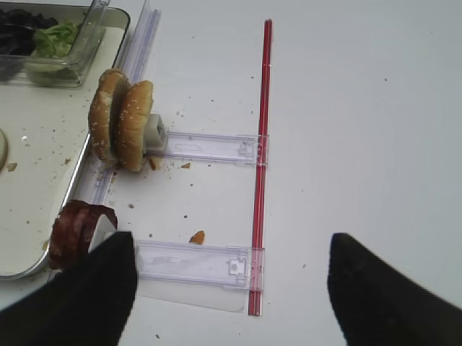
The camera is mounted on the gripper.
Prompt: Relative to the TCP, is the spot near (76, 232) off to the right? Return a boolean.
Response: False

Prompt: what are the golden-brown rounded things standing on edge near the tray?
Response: They look like burger bun halves.

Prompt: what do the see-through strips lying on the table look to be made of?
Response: clear plastic

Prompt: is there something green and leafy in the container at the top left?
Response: Yes, there's a green leafy item in the container at the top left.

